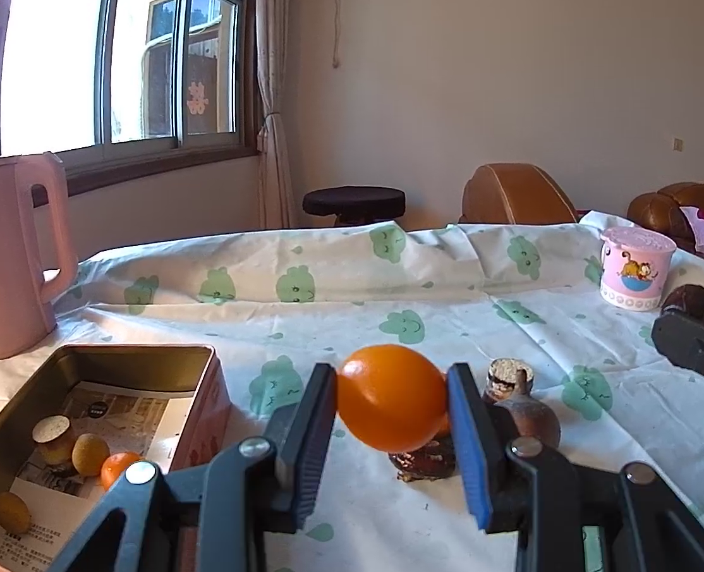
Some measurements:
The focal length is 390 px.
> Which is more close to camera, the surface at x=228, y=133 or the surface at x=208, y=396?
The surface at x=208, y=396, by the look of it.
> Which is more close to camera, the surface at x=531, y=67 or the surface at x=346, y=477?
The surface at x=346, y=477, by the look of it.
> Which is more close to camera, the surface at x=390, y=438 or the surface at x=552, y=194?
The surface at x=390, y=438, by the look of it.
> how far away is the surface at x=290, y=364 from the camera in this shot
12.0 inches from the camera.
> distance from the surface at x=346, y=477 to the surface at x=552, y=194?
Estimated: 54.6 inches.
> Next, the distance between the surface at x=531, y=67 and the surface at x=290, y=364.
That's roughly 100.5 inches.
